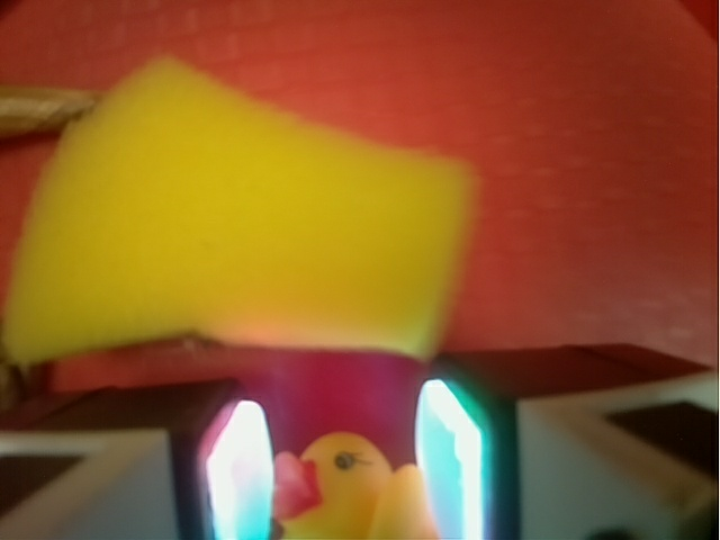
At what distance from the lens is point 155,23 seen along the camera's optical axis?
0.078 m

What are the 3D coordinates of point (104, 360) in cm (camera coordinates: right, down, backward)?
(-4.6, 1.7, -7.0)

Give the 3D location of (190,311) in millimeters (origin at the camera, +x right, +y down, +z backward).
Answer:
(-29, 7, -71)

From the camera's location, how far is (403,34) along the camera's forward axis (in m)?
0.080

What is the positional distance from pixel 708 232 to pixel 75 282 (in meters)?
0.139

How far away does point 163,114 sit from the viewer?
7.6 cm

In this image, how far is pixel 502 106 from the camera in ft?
0.259

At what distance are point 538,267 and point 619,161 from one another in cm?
3.2

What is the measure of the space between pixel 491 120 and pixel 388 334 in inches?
2.01

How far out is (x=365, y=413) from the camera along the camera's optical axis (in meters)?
0.071

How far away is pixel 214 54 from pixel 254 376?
0.069 meters

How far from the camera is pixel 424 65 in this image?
0.079 m

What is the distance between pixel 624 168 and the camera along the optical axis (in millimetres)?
79

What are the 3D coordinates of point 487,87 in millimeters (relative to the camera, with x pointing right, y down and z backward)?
(32, -41, -79)

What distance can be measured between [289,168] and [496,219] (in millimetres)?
44

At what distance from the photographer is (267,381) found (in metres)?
0.071

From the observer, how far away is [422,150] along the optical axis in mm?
77

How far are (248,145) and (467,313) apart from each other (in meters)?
0.056
